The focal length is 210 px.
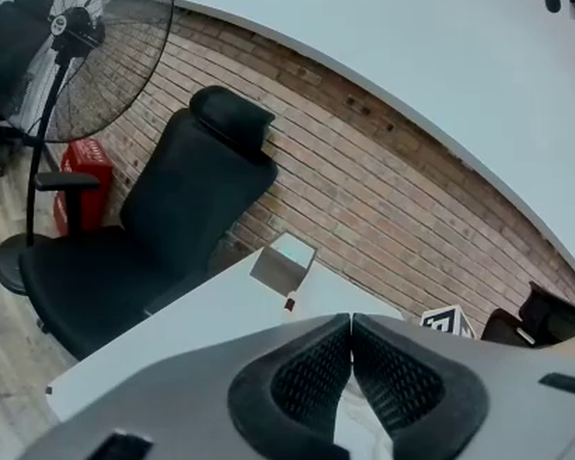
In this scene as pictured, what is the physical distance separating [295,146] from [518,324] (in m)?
1.101

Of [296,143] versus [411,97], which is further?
[296,143]

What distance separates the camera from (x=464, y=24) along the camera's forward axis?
1.323 ft

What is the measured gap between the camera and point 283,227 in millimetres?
895

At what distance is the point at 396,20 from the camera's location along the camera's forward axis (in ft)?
1.619

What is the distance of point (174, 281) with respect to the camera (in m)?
0.827

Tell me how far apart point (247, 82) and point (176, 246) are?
2.409ft

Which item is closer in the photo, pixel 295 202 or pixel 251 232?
pixel 295 202

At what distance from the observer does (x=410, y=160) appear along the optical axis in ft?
2.315

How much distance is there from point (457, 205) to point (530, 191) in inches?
12.63

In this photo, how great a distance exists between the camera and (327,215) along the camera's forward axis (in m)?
0.837

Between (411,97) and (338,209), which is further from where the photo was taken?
(338,209)

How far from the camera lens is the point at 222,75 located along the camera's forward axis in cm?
85.3

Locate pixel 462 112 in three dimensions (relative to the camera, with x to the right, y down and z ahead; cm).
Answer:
(59.0, -41.3, 50.4)

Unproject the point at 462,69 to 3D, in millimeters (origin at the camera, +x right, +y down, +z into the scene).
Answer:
(597, -590, 462)

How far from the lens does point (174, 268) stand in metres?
0.822

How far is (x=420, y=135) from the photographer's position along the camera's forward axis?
67.3cm

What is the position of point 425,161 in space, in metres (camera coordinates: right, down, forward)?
(0.537, -0.270, 0.688)

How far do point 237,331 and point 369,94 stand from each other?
0.889 m

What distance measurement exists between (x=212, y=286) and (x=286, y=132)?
64.4 centimetres

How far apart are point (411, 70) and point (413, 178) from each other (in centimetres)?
41.6
